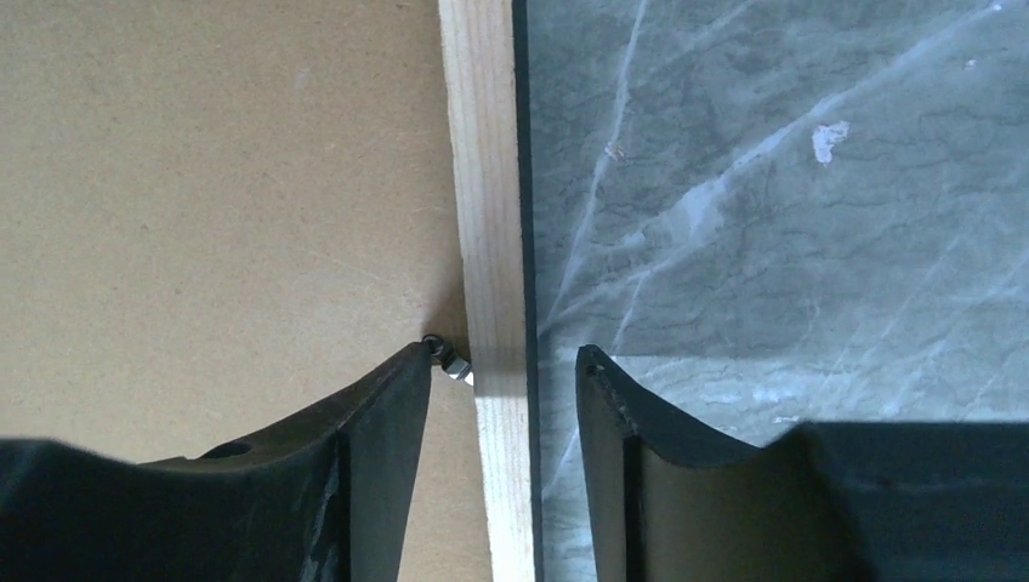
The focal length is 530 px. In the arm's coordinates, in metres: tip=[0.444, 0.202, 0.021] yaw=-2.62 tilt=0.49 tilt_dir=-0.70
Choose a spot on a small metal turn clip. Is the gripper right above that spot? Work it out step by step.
Small metal turn clip: at (455, 364)
Going straight down, the gripper lands at: (503, 354)
Gap right in the picture ~ -0.017 m
Gap up in the picture ~ -0.010 m
Picture right, in the arm's axes = (cos(yaw), sin(yaw)) = (cos(-2.62), sin(-2.62)) = (-0.867, -0.498)
Picture up, in the arm's axes = (-sin(yaw), cos(yaw)) = (0.498, -0.867)
Move = gap right * picture right + gap up * picture up = -0.017 * (-0.867, -0.498) + (-0.010) * (0.498, -0.867) = (0.010, 0.017) m
Goal = tip + move = (0.444, 0.202) + (0.010, 0.017) = (0.454, 0.219) m
Length of the move = sqrt(0.010**2 + 0.017**2) = 0.01972 m
Lined up (within 0.02 m)? 0.01972 < 0.02, so yes
